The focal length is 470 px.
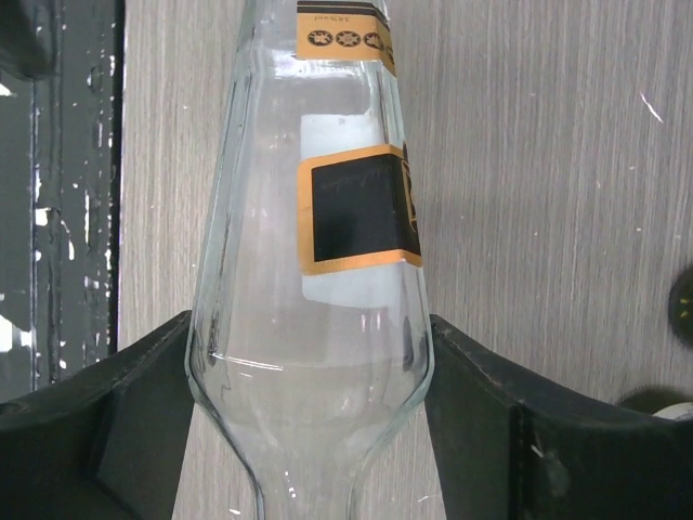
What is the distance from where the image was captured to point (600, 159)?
336mm

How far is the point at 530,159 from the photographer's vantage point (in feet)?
1.104

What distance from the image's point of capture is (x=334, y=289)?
0.126 meters

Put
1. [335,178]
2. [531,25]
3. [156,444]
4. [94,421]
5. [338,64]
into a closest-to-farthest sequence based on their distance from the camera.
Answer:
[94,421] → [156,444] → [335,178] → [338,64] → [531,25]

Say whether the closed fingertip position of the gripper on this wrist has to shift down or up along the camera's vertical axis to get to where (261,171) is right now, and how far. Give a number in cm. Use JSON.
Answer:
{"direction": "up", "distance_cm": 4.7}

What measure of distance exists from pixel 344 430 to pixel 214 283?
0.174 feet

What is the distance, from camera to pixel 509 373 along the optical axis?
96mm

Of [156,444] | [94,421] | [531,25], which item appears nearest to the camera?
[94,421]

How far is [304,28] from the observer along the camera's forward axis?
6.96 inches

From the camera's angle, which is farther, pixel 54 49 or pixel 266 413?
pixel 54 49

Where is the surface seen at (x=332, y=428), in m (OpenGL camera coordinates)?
(-0.004, -0.043, -0.120)

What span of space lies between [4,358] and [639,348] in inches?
18.74

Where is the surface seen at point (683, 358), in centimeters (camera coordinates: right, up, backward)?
(24.0, -7.0, -34.5)

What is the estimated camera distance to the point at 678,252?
34.0 cm

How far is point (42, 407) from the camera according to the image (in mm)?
71

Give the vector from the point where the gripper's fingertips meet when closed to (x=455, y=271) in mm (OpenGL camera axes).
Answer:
(90, 12, -194)

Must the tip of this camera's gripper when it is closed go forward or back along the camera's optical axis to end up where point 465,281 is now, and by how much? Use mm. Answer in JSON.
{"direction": "forward", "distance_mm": 194}

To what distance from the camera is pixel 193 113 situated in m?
0.336

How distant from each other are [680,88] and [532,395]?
1.139 feet

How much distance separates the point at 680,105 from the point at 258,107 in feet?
1.042

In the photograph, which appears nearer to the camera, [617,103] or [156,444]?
[156,444]

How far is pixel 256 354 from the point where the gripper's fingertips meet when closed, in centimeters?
3.0

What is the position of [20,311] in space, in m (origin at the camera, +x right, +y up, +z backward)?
(-0.252, -0.040, -0.344)

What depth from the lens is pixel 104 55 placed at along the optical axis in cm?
33.3

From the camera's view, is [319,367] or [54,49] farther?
[54,49]

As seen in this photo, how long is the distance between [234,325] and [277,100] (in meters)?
0.079

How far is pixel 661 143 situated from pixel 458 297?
0.570ft
